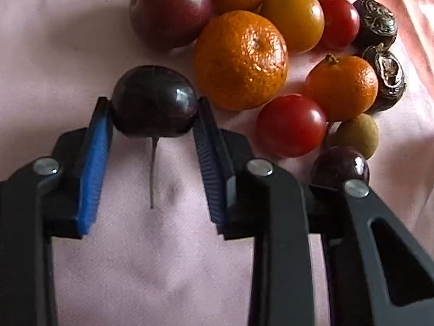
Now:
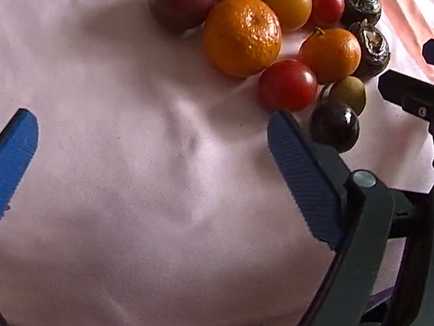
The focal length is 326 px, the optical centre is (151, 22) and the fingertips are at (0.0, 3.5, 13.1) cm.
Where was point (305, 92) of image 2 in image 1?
[312, 135]
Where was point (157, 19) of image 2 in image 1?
[138, 33]
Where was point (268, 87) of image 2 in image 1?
[268, 127]
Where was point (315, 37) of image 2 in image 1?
[327, 65]
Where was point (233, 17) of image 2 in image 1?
[233, 41]
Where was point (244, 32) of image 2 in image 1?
[245, 60]
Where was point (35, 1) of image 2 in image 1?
out of view
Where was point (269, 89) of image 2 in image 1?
[269, 131]
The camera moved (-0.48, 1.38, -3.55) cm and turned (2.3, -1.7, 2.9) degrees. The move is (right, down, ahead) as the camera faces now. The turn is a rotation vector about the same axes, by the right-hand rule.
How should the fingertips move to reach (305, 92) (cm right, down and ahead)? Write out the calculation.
Match in image 1: (312, 135)
Lens distortion: too large to triangulate
Estimated depth ~ 15.1 cm
Right of the camera ~ 7.9 cm
Down from the camera ~ 3.6 cm
From the fingertips = (right, down, depth) - fingertips = (7.9, 3.6, 15.1) - (0.0, 3.5, 13.1) = (7.9, 0.1, 2.0) cm
Is that point where the fingertips would close? no
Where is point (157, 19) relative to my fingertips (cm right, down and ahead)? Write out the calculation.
Match in image 1: (138, 33)
Lens distortion: small
Without the rotation = (138, 33) rotated by (-2.3, 1.7, -2.9) degrees = (149, 47)
Shift in y = 47 - 19 = 28 px
Pixels from centre = 47 - 22 = 25 px
Depth = (focal length * move down - pixels from centre * move ahead) / shift = (326 * 1.38 - 25 * (-3.55)) / 28 = (449.88 - (-88.75)) / 28 = 538.63 / 28 = 19.2 cm
Right of the camera = (x - centre x) * depth / focal length = (157 - 151) * 19.2 / 326 = 0.4 cm
Down from the camera = (y - centre y) * depth / focal length = (19 - 22) * 19.2 / 326 = -0.2 cm
From the fingertips = (right, down, depth) - fingertips = (0.4, -0.2, 19.2) - (0.0, 3.5, 13.1) = (0.4, -3.7, 6.1) cm
Is that point where the fingertips would close? no
